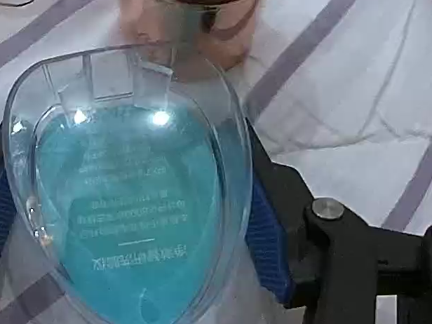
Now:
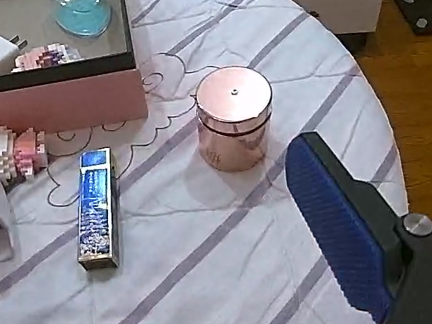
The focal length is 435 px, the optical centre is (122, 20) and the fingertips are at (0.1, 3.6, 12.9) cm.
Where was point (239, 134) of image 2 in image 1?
[203, 1]
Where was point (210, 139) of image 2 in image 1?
[139, 6]
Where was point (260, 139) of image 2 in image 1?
[245, 20]
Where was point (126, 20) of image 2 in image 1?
out of view
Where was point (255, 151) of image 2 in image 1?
[230, 44]
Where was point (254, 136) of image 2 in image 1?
[236, 11]
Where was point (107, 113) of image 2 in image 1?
out of view
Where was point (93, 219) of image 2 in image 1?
out of view
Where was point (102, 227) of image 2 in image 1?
out of view
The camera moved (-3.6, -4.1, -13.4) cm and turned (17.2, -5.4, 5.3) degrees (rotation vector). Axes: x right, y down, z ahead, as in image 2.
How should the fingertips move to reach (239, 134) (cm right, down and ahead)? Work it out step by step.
Match in image 1: (203, 1)
Lens distortion: too large to triangulate
Depth by eye ≈ 23.2 cm
Right of the camera ≈ 6.6 cm
Down from the camera ≈ 6.4 cm
From the fingertips = (right, down, depth) - fingertips = (6.6, 6.4, 23.2) - (0.1, 3.6, 12.9) = (6.5, 2.8, 10.3) cm
If I closed now, would that point be between the fingertips? no
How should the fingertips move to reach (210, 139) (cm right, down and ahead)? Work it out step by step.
Match in image 1: (139, 6)
Lens distortion: too large to triangulate
Depth by eye ≈ 24.5 cm
Right of the camera ≈ 5.1 cm
Down from the camera ≈ 7.0 cm
From the fingertips = (right, down, depth) - fingertips = (5.1, 7.0, 24.5) - (0.1, 3.6, 12.9) = (5.0, 3.4, 11.6) cm
If I closed now, would that point be between the fingertips? no
